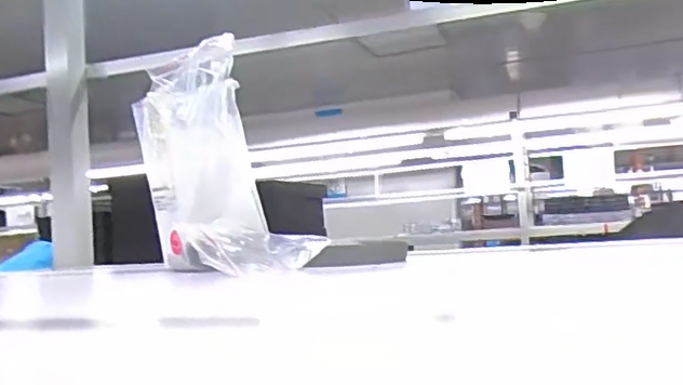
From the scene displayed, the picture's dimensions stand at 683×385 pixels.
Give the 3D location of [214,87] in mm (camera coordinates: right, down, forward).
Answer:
(-126, -104, 628)

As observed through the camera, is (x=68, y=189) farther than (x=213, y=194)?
Yes

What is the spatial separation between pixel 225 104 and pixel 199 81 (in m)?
0.044

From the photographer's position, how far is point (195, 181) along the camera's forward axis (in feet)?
2.024

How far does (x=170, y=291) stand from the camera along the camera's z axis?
626 mm

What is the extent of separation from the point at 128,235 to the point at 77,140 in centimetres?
49.0

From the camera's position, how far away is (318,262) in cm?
59.1

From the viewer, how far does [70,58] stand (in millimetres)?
911

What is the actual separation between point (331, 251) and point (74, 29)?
569 millimetres

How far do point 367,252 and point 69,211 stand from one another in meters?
0.496

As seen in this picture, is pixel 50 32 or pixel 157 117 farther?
pixel 50 32

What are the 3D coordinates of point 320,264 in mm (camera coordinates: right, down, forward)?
(-20, 67, 593)

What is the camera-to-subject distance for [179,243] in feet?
2.071

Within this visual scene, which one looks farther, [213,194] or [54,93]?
[54,93]

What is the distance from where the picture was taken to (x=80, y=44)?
0.937 metres

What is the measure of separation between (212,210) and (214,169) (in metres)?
0.041

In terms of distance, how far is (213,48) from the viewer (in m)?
0.626

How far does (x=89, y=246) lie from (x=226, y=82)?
0.424 metres

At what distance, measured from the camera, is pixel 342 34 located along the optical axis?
1.124 meters

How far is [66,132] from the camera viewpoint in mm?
898

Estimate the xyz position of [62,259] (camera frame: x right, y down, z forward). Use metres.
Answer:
(-0.401, 0.095, 0.912)
